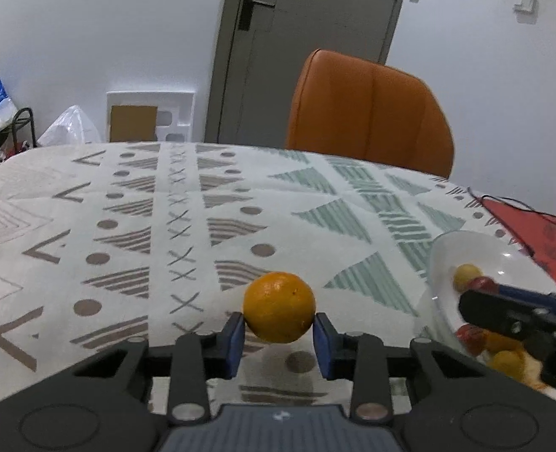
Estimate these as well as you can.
Please report the distance between the lens and pixel (479, 133). (in cm)
about 95.3 cm

how far away is the orange chair near (368, 111) from the camera in this shot
(in cm)
about 70.7 cm

The plate near (490, 251) to the patterned tablecloth near (157, 226), how far in cm?
about 32.3 cm

camera to the patterned tablecloth near (157, 226) distance pls
(in cm)
about 24.8 cm

Compute the depth of the plate near (490, 251) in camera coordinates. (in cm)
about 27.1 cm

